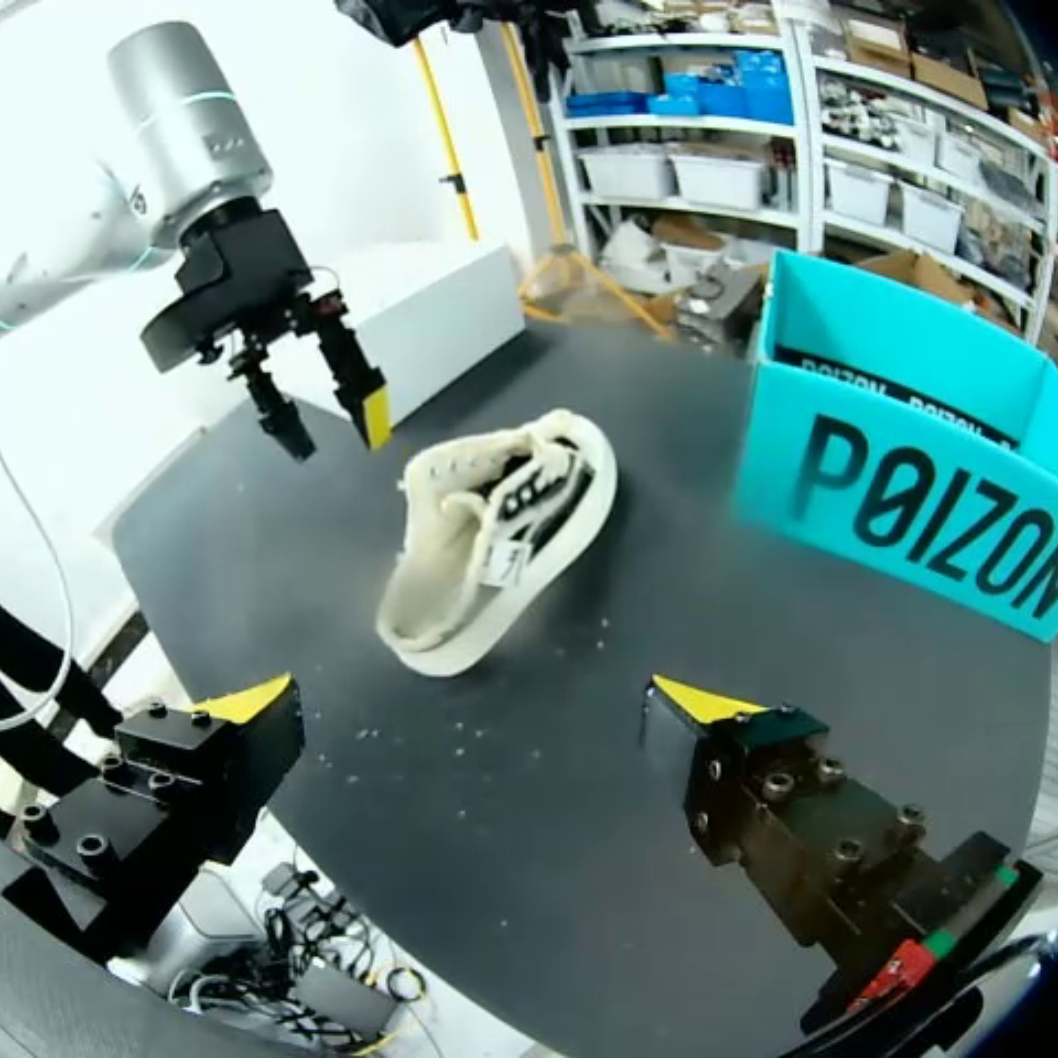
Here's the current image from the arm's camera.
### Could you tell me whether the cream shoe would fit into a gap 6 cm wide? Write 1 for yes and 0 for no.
0

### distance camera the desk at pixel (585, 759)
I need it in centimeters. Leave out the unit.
26.6

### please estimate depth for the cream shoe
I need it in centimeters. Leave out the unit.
32.1

